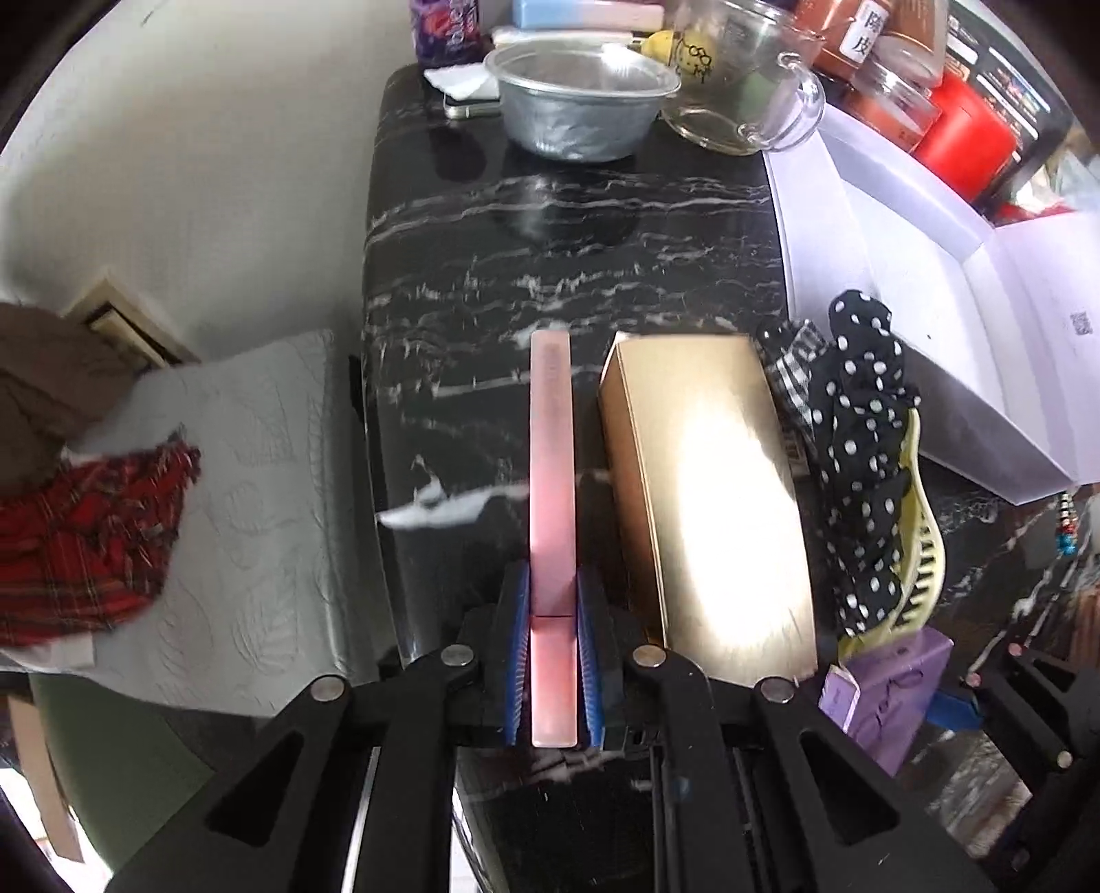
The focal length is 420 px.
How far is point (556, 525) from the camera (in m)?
0.12
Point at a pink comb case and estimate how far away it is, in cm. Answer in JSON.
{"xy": [551, 379], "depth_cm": 13.6}
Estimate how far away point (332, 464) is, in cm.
43.5
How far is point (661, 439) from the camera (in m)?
0.10
